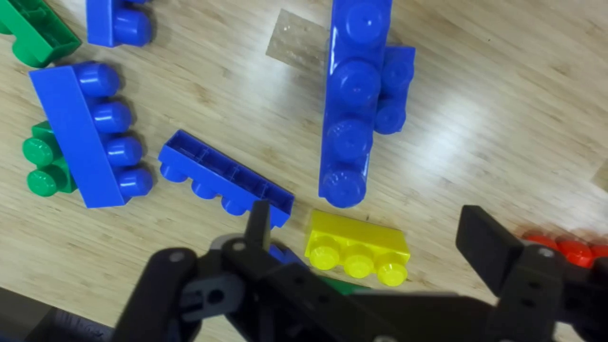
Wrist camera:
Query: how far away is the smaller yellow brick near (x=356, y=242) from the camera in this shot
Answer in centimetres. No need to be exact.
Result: 32 centimetres
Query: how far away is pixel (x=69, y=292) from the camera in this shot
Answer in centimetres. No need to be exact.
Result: 42 centimetres
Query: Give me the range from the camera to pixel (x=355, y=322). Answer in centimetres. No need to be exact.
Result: 7 centimetres
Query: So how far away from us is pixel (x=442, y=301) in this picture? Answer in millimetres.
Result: 94 millimetres
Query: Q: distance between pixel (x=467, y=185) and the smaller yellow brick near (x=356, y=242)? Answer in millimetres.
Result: 119 millimetres
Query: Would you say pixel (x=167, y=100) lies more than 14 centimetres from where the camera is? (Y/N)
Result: Y
